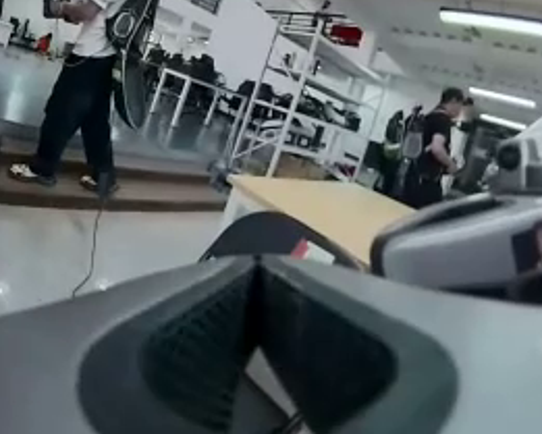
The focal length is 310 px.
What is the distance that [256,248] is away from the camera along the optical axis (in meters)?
0.79

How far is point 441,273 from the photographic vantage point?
157mm

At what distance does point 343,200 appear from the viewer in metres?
1.30

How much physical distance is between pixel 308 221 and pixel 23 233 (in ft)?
4.86

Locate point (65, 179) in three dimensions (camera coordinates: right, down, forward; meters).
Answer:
(-1.394, -0.174, 1.909)

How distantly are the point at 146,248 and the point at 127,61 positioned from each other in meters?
1.11

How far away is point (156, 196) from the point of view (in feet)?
7.49

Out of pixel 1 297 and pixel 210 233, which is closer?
pixel 1 297

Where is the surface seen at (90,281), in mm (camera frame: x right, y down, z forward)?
(-837, 349, 1421)

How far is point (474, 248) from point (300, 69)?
3.18 metres

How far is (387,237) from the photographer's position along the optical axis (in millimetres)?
171

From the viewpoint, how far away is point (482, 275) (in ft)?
0.49

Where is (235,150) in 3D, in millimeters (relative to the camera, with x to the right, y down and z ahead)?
(-388, -719, 3401)

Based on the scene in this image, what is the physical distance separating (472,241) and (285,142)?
3357 mm

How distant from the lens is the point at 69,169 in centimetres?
197.7

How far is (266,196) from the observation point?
102.7cm

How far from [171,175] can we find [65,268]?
1339mm

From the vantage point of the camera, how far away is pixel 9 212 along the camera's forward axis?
1493 millimetres

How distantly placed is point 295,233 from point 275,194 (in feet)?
1.03

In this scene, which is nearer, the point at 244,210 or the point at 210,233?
the point at 244,210
